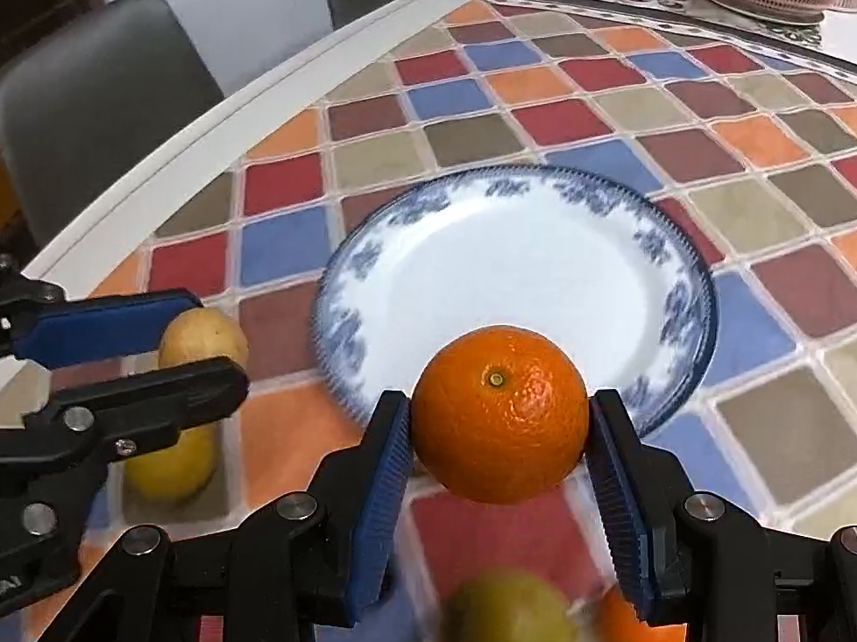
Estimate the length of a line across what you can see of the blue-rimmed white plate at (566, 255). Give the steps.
Physical span ≈ 22.1 cm
Edges: (318, 287), (714, 305)
Apparent span = sqrt((714 - 318)^2 + (305 - 287)^2) = 396 px
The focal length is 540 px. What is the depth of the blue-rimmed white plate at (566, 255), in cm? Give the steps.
Distance from the camera = focal length * physical span / apparent span = 540 * 22.1 / 396 = 30.1 cm
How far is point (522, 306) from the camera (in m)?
0.296
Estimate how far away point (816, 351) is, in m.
0.265
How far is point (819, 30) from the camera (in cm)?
63.5
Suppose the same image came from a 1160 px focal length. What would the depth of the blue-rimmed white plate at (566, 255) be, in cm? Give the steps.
Distance from the camera = focal length * physical span / apparent span = 1160 * 22.1 / 396 = 64.7 cm
